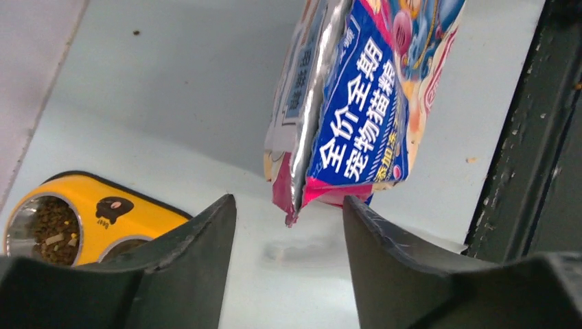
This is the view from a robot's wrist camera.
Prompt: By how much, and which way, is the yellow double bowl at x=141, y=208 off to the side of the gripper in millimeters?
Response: Maybe 225 millimetres left.

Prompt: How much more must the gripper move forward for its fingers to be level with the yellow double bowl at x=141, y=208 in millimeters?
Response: About 149 millimetres along the axis.

